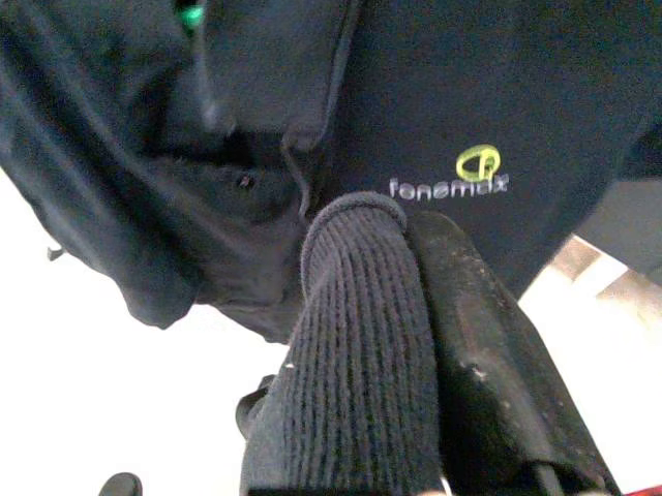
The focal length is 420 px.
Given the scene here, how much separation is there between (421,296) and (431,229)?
2.0 cm

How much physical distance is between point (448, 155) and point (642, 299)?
2.501 feet

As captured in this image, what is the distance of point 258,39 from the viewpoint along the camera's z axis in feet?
0.390

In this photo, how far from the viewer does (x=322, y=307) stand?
0.061 metres

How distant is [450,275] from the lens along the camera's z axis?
0.067 meters

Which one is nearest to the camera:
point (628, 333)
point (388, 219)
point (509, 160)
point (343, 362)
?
point (343, 362)

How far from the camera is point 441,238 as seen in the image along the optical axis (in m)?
0.075

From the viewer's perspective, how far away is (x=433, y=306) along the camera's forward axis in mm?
64

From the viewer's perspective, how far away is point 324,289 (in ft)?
0.205

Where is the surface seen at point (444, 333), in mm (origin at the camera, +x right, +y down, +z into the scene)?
(16, 13, 60)

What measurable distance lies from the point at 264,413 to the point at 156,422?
734 millimetres

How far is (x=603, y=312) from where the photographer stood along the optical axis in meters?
0.757

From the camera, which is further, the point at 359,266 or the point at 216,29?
the point at 216,29

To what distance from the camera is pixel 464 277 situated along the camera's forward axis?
66mm

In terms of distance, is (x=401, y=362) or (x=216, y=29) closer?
(x=401, y=362)

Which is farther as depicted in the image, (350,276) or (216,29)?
(216,29)

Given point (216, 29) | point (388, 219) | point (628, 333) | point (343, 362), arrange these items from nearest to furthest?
1. point (343, 362)
2. point (388, 219)
3. point (216, 29)
4. point (628, 333)

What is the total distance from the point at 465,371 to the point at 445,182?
0.640 feet

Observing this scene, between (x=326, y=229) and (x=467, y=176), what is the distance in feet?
0.598

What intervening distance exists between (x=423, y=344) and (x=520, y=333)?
0.016 meters

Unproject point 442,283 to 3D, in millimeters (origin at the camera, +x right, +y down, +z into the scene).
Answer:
(17, 7, 66)

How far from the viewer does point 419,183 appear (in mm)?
236

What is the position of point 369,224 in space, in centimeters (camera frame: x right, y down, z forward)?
(0.7, -0.3, 7.2)
